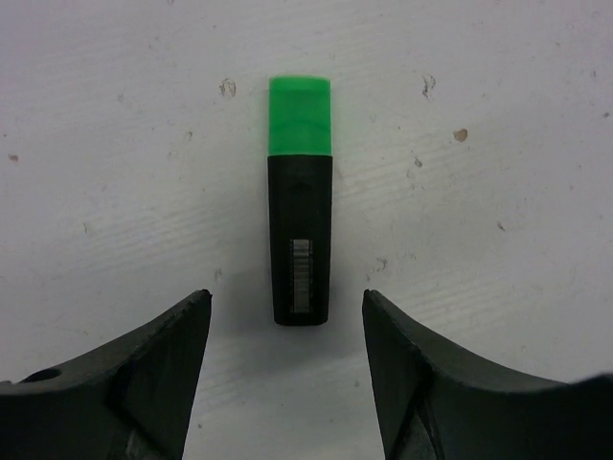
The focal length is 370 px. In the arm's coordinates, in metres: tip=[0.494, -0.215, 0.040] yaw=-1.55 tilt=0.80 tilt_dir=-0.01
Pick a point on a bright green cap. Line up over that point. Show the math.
Bright green cap: at (299, 128)
Where the gripper would land: (292, 289)
Offset right in the picture ≈ 0.002 m
Offset up in the picture ≈ 0.066 m
Picture right, in the arm's axes = (cos(yaw), sin(yaw)) = (cos(-1.55), sin(-1.55)) = (0.021, -1.000)
Picture up, in the arm's axes = (-sin(yaw), cos(yaw)) = (1.000, 0.021)
Move = offset right * picture right + offset up * picture up = 0.002 * (0.021, -1.000) + 0.066 * (1.000, 0.021) = (0.066, -0.001) m
Goal = tip + move = (0.494, -0.215) + (0.066, -0.001) = (0.560, -0.216) m
Length of the move = sqrt(0.066^2 + (-0.001)^2) = 0.066 m
Already lined up (within 0.02 m)? 0.066 >= 0.02, so no
